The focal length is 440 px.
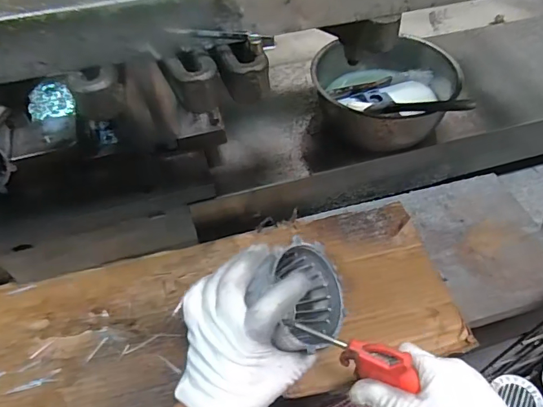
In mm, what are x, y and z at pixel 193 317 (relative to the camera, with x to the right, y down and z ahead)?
(-67, 99, 381)

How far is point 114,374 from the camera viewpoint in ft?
1.51

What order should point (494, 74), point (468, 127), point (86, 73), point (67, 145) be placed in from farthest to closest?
point (494, 74)
point (468, 127)
point (67, 145)
point (86, 73)

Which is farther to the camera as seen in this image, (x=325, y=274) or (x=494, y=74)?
(x=494, y=74)

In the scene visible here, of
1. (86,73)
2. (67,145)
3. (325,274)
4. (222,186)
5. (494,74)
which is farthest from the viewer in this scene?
(494,74)

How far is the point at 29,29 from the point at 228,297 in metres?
0.23

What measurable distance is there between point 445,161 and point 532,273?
0.19 metres

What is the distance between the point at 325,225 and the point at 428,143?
0.582 ft

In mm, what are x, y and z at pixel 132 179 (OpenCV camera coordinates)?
(-154, -26, 503)

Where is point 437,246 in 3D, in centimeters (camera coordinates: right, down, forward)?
(21.2, 5.5, 54.0)

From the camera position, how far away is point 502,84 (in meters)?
0.66

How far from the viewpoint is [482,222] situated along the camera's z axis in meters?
0.55

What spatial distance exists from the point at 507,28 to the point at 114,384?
79.1 cm

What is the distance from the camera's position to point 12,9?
0.28m

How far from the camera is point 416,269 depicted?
51.3cm

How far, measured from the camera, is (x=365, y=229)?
557 millimetres

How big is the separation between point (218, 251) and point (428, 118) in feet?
1.03

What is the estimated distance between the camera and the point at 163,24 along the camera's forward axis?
0.30m

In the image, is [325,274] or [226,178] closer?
[325,274]

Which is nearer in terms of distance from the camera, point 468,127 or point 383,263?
point 383,263

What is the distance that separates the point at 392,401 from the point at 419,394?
2.2 cm

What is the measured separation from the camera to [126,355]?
0.47 meters

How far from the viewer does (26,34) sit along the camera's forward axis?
0.922 ft
